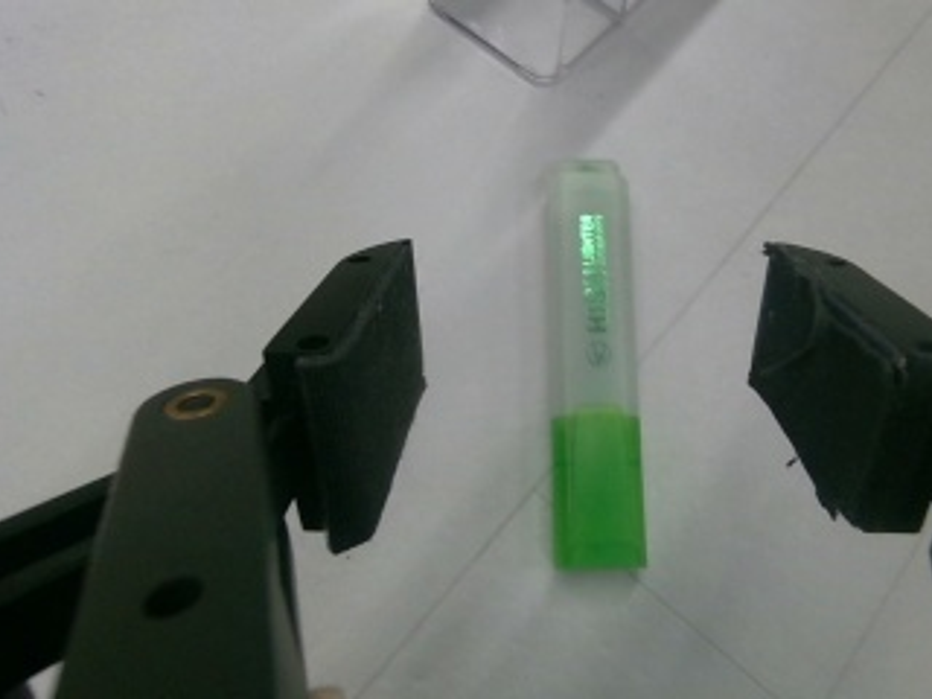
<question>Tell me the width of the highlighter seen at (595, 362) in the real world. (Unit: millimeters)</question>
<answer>Approx. 24 mm</answer>
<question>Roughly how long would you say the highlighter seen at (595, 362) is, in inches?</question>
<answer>Approx. 4.6 in</answer>
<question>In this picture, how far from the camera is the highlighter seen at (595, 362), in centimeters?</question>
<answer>Approx. 17.3 cm</answer>
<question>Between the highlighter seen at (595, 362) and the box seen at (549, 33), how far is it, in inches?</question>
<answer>Approx. 5.0 in</answer>
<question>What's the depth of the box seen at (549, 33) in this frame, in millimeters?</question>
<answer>Approx. 223 mm</answer>
